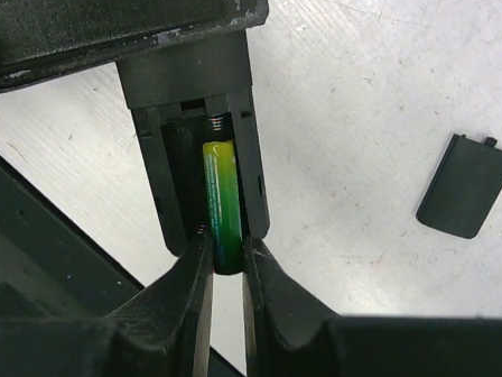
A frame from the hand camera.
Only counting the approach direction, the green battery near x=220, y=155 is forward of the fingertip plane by 1.5 centimeters.
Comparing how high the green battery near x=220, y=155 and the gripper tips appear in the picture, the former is higher.
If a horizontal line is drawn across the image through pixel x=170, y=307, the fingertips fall above it.
